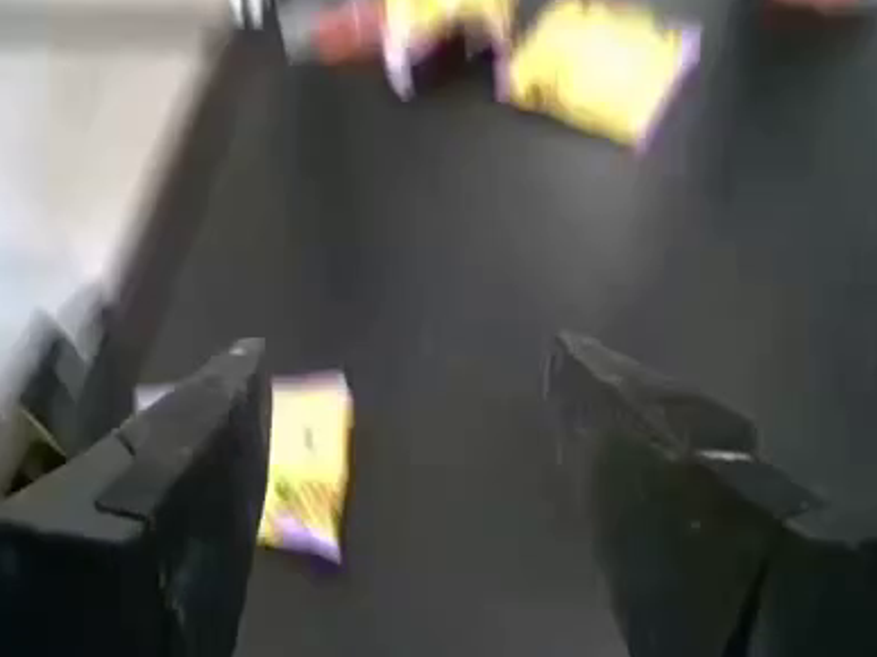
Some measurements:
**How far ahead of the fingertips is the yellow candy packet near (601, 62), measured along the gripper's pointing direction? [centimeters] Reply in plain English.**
Still 30.8 cm.

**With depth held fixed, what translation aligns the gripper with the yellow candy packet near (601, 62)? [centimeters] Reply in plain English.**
Shift it 13.1 cm right and 1.3 cm up.

